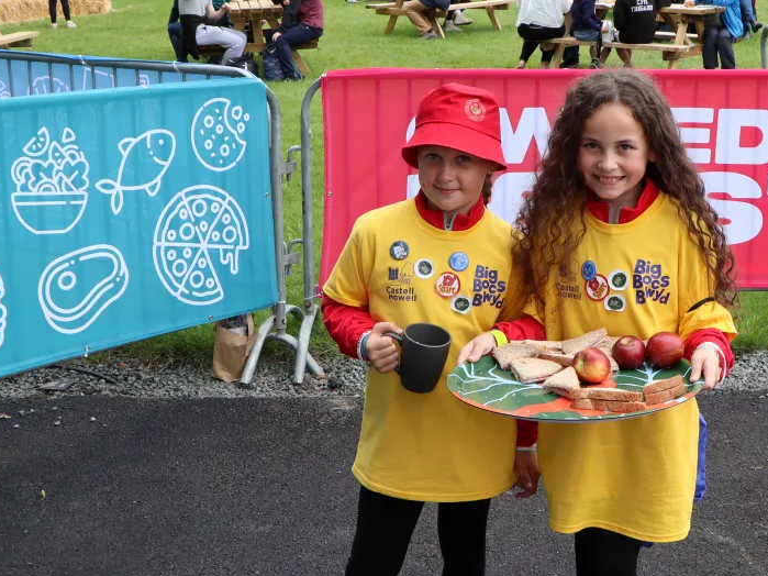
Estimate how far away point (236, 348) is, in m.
5.34
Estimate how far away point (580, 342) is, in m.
2.58
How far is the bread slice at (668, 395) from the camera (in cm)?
234.2
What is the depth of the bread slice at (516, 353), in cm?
254.1
